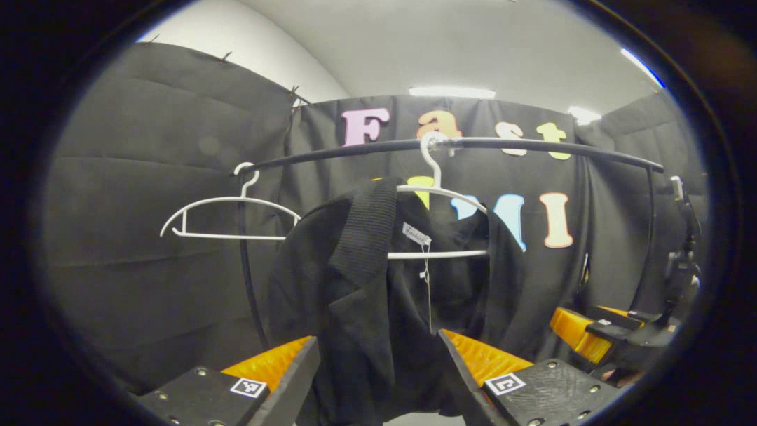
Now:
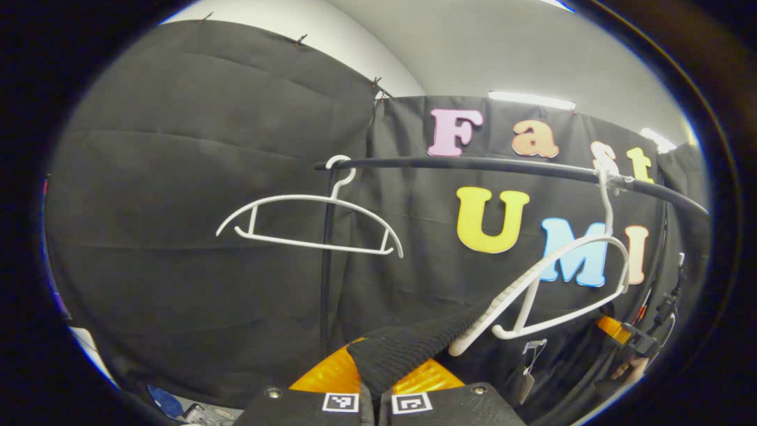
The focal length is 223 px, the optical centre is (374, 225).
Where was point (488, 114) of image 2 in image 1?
[394, 110]
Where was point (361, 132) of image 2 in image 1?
[279, 140]
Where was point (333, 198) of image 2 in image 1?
[243, 197]
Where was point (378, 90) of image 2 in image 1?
[296, 98]
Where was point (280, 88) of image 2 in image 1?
[205, 106]
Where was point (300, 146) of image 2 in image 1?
[223, 158]
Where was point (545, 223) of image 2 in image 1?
[454, 201]
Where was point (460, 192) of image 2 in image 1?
hidden
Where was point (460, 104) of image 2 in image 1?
[369, 104]
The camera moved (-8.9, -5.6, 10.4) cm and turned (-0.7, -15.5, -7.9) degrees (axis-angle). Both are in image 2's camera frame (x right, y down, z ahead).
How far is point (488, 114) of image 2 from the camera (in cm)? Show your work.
Match in image 1: (394, 110)
Lens distortion: too large to triangulate
Depth ≈ 95.3 cm
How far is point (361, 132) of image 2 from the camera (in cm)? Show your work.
Match in image 1: (279, 140)
Lens distortion: too large to triangulate
Depth ≈ 117.3 cm
